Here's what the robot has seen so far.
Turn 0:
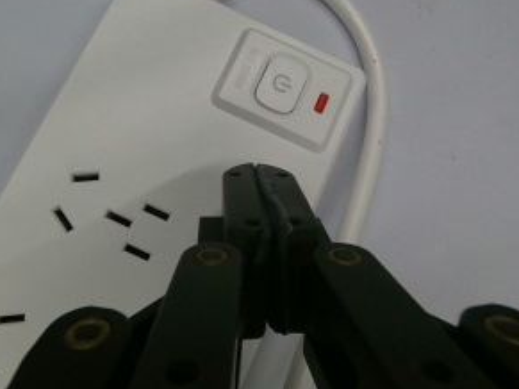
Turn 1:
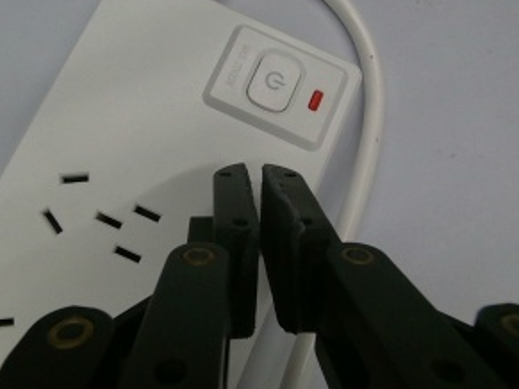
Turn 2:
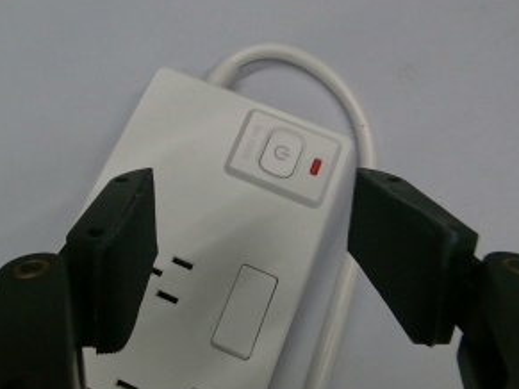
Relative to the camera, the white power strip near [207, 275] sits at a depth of 5.3 inches.
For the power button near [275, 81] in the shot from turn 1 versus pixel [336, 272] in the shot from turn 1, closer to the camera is pixel [336, 272] in the shot from turn 1.
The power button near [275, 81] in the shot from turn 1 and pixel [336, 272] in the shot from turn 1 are 2.6 inches apart.
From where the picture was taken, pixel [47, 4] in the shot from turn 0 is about 5.5 inches away.
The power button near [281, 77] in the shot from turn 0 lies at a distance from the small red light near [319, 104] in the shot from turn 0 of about 0.6 inches.
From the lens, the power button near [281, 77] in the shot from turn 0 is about 4.7 inches away.
